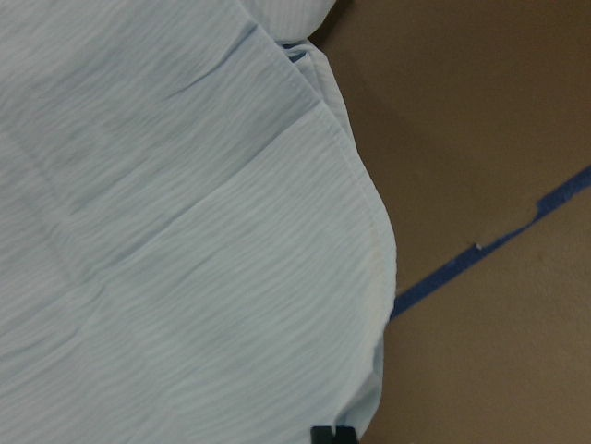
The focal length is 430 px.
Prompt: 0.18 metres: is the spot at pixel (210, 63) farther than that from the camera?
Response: yes

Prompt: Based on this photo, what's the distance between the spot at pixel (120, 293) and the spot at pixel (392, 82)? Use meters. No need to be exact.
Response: 0.20

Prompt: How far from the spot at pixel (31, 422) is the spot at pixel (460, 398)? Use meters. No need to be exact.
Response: 0.27

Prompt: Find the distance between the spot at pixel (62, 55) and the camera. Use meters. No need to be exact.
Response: 0.25

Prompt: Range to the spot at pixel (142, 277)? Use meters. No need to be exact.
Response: 0.26

